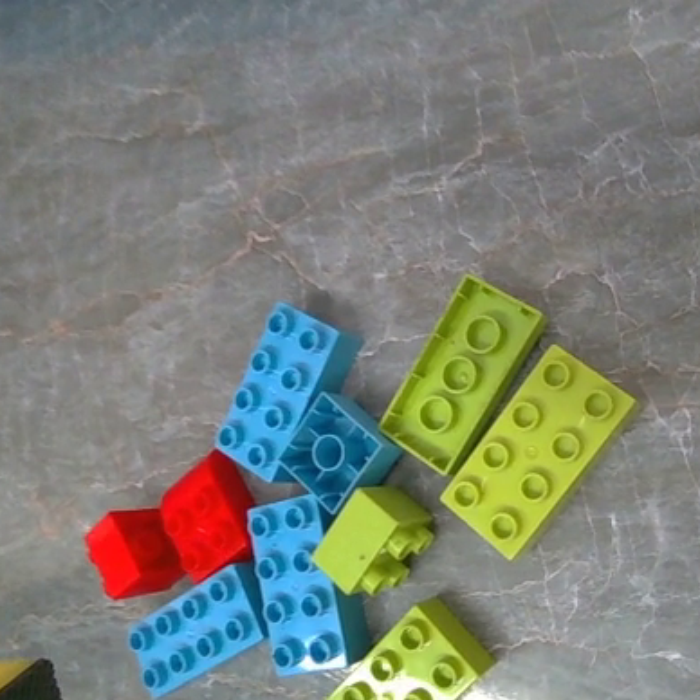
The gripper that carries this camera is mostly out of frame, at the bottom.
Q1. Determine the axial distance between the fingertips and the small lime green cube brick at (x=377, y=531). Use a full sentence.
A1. In the gripper's forward direction, the gap from the tips to the small lime green cube brick at (x=377, y=531) measures 5.0 in.

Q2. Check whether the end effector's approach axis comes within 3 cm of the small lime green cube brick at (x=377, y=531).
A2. No.

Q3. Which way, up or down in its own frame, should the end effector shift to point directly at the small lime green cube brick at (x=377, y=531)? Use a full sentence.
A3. In the gripper's own frame, the vertical direction toward the small lime green cube brick at (x=377, y=531) is down.

